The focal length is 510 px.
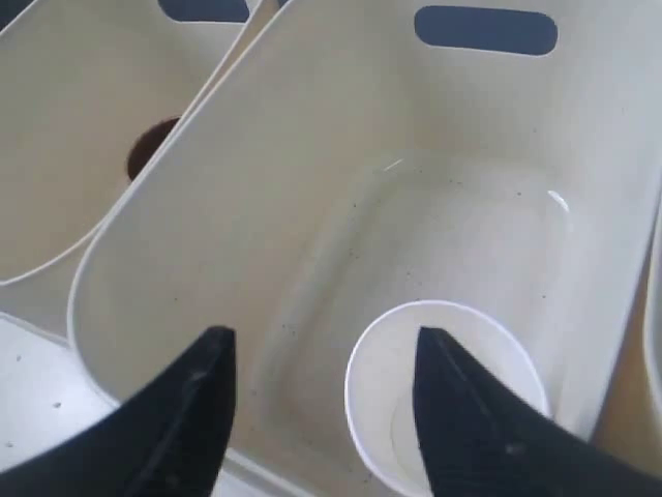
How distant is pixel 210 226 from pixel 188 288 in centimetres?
3.1

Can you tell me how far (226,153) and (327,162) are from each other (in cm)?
9.1

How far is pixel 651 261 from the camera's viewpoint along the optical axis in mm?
141

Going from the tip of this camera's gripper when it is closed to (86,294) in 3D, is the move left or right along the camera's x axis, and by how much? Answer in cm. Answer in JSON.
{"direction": "left", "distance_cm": 8.8}

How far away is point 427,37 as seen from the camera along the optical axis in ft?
0.950

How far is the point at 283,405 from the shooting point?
289 mm

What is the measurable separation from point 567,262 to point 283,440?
18.7 cm

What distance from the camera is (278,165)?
0.922 feet

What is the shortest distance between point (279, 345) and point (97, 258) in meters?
0.139

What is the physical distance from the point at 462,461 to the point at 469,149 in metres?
0.281

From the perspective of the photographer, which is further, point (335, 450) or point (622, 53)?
point (335, 450)

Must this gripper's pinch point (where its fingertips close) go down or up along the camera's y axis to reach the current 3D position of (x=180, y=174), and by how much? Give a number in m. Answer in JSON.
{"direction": "up", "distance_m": 0.055}

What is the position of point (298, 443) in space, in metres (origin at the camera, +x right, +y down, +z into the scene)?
(-0.017, 0.117, 0.276)

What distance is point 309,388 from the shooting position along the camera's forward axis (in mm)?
290

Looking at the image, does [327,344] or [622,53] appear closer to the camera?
[622,53]

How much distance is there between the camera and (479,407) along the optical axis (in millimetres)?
83

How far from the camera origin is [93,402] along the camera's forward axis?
32.4 cm

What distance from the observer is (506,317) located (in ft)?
0.936

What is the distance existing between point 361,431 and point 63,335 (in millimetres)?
149

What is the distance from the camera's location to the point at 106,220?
202 mm

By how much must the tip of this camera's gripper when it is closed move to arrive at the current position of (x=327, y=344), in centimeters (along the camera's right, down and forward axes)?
(-0.1, 3.8, 18.2)

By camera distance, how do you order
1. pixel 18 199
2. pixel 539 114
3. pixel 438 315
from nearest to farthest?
pixel 438 315 → pixel 539 114 → pixel 18 199

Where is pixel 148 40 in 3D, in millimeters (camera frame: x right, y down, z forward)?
(-140, -144, 399)

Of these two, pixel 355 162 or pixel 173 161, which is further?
pixel 355 162

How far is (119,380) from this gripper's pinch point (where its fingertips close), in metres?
0.096

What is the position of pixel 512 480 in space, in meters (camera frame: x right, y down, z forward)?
(0.023, 0.032, 0.065)

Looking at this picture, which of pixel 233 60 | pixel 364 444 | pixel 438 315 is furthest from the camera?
pixel 233 60
